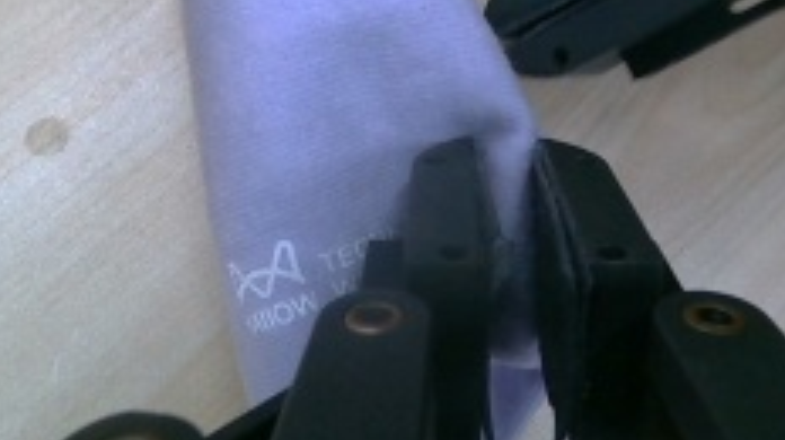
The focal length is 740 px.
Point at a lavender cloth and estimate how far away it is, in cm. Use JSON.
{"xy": [346, 59], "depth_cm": 8.5}
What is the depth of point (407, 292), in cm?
7.0
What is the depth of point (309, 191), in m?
0.09
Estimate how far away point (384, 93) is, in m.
0.09
